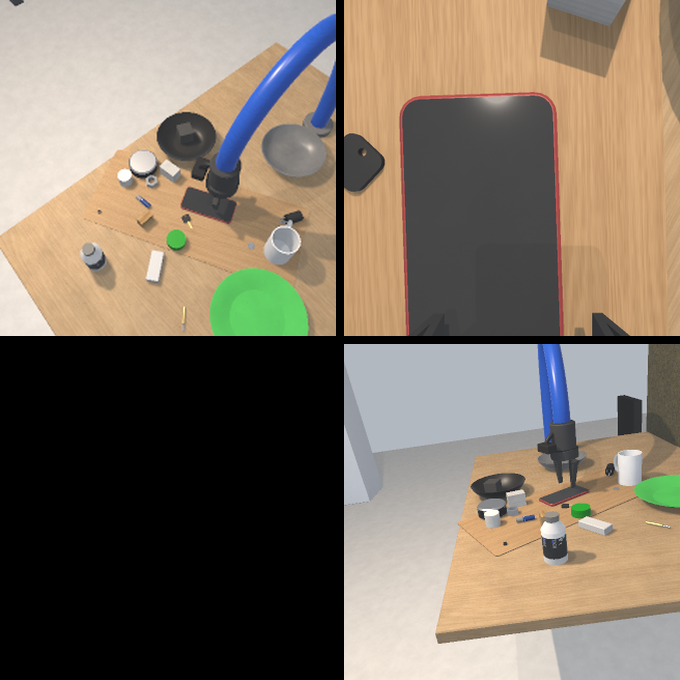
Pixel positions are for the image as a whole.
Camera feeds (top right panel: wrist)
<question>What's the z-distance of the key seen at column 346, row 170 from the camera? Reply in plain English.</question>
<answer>Looking through the camera, the key seen at column 346, row 170 is about 14 cm away.</answer>
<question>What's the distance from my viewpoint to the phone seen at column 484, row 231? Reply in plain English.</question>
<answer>From where the picture was taken, the phone seen at column 484, row 231 is about 14 cm away.</answer>
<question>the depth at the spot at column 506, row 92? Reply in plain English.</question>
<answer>The estimated depth of the spot at column 506, row 92 from the camera is 15 cm.</answer>
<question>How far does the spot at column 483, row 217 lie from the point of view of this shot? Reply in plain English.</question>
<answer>The z-distance from the camera to the spot at column 483, row 217 is 14 cm.</answer>
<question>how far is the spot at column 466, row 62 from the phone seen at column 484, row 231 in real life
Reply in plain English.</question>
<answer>The segment joining the phone seen at column 484, row 231 and the spot at column 466, row 62 has a length of 8 cm.</answer>
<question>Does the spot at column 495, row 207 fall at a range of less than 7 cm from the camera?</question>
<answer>no</answer>
